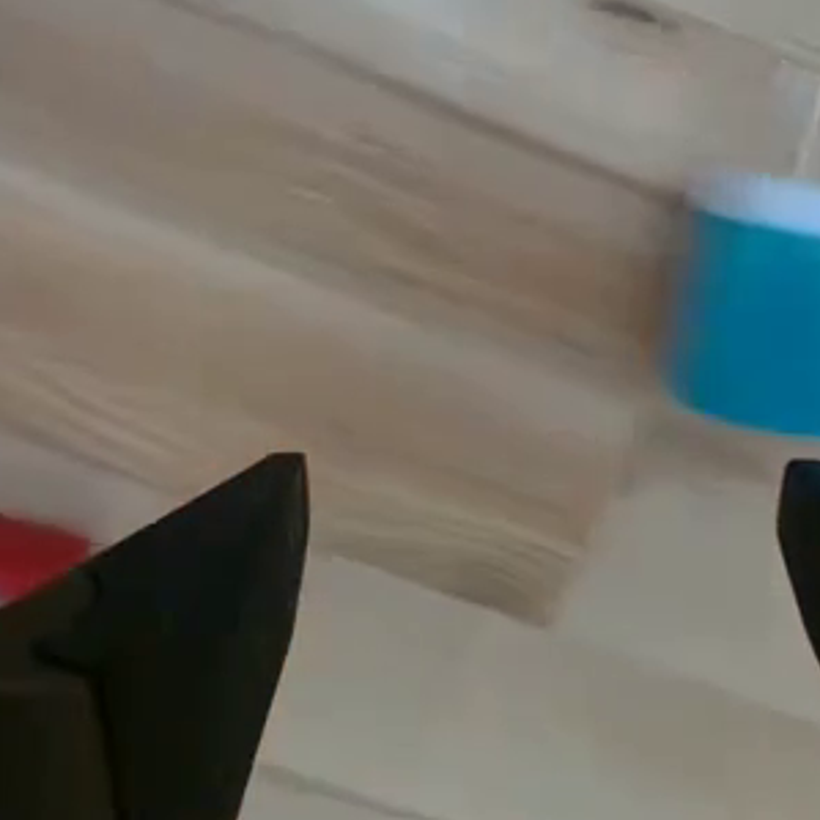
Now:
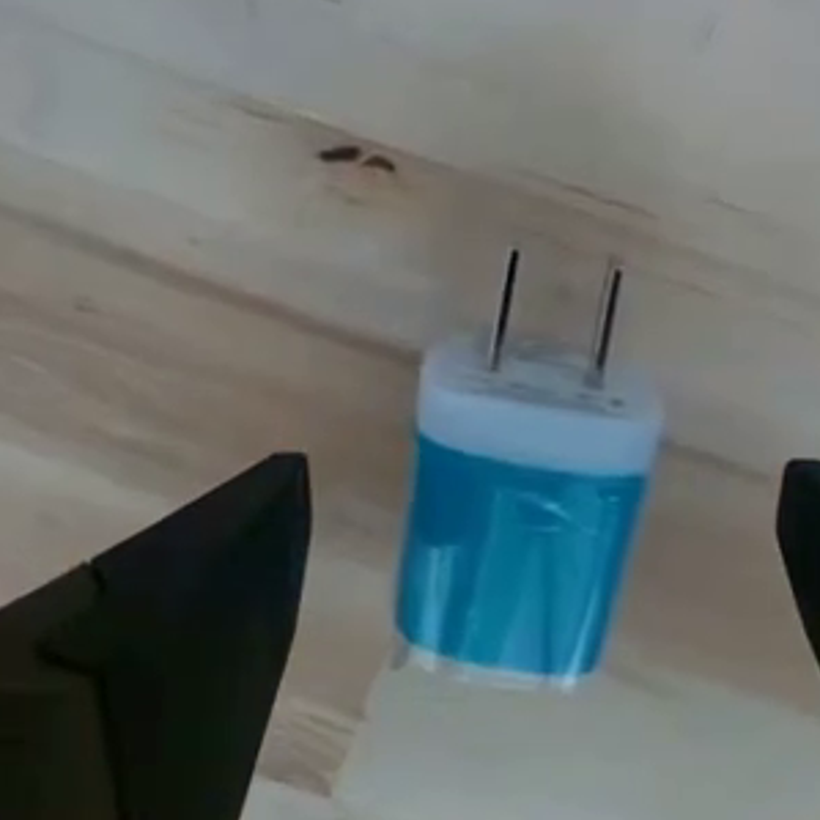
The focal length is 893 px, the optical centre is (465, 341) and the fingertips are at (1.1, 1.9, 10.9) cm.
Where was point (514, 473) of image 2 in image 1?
[808, 245]
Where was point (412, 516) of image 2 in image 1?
[697, 309]
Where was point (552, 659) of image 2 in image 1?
out of view
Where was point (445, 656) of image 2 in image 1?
[733, 422]
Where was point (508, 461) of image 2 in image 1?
[803, 234]
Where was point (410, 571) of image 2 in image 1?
[702, 343]
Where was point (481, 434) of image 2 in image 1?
[779, 213]
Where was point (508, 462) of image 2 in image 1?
[803, 235]
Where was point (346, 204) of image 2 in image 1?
[619, 54]
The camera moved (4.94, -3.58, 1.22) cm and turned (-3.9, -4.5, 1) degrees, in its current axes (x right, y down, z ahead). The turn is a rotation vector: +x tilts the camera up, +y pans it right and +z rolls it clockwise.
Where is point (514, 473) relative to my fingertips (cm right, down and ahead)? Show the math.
In image 1: (808, 245)
Lens distortion: small
With the camera's turn undone = (808, 245) rotated by (3.9, 4.5, -1) degrees = (893, 172)
Disparity in x = 893 - 514 = 379 px
Pixels from centre = 893 - 465 = 428 px
Depth = (focal length · move right - pixels from centre · move ahead) / disparity = (893 · 4.94 - 428 · 1.22) / 379 = (4411.42 - 522.16) / 379 = 3889.26 / 379 = 10.3 cm
Right of the camera = (x - centre x) · depth / focal length = (514 - 465) · 10.3 / 893 = 0.6 cm
Down from the camera = (y - centre y) · depth / focal length = (473 - 341) · 10.3 / 893 = 1.5 cm
Offset = (right, down, depth) - fingertips = (0.6, 1.5, 10.3) - (1.1, 1.9, 10.9) = (-0.5, -0.4, -0.6) cm
Between the fingers? yes
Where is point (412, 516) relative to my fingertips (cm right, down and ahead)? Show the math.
In image 1: (697, 309)
Lens distortion: small
With the camera's turn undone = (697, 309) rotated by (3.9, 4.5, -1) degrees = (774, 242)
Disparity in x = 774 - 412 = 362 px
Pixels from centre = 774 - 465 = 309 px
Depth = (focal length · move right - pixels from centre · move ahead) / disparity = (893 · 4.94 - 309 · 1.22) / 362 = (4411.42 - 376.98) / 362 = 4034.44 / 362 = 11.1 cm
Right of the camera = (x - centre x) · depth / focal length = (412 - 465) · 11.1 / 893 = -0.7 cm
Down from the camera = (y - centre y) · depth / focal length = (516 - 341) · 11.1 / 893 = 2.2 cm
Offset = (right, down, depth) - fingertips = (-0.7, 2.2, 11.1) - (1.1, 1.9, 10.9) = (-1.8, 0.3, 0.2) cm
Between the fingers? yes
